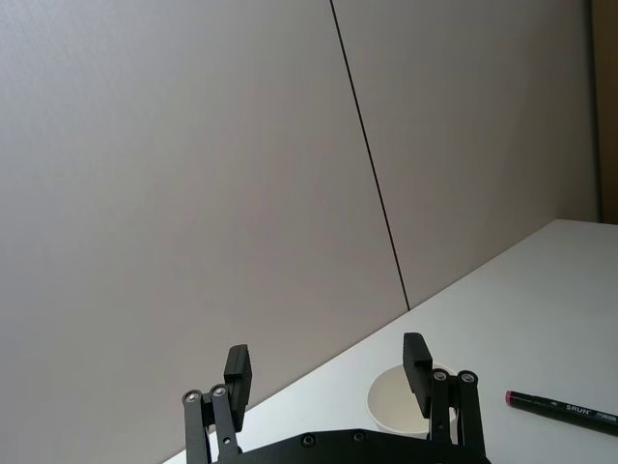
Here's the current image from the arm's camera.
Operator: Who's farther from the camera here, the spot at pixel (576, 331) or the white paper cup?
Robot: the spot at pixel (576, 331)
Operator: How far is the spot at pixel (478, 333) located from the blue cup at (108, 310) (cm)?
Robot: can't see any blue cup
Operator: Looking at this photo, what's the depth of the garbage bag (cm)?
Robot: not in view
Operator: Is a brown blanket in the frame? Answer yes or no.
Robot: no
